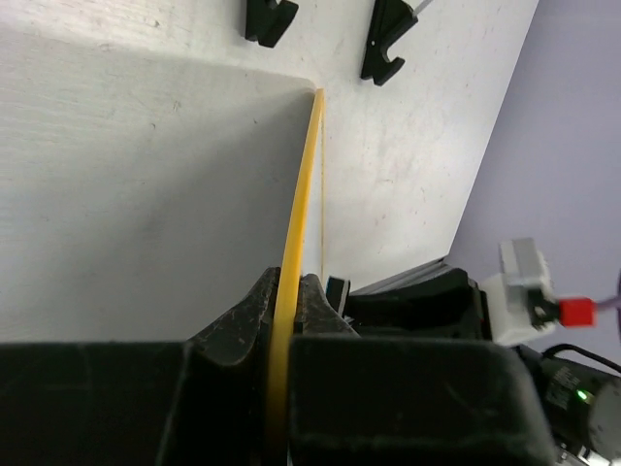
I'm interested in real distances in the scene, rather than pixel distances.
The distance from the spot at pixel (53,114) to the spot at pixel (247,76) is 127 millimetres.
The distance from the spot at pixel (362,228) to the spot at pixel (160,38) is 319 millimetres.
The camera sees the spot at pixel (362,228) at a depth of 474 millimetres.
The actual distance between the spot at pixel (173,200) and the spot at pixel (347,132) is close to 194 millimetres.
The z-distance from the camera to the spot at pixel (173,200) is 261 millimetres.
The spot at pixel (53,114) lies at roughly 191 millimetres from the camera.
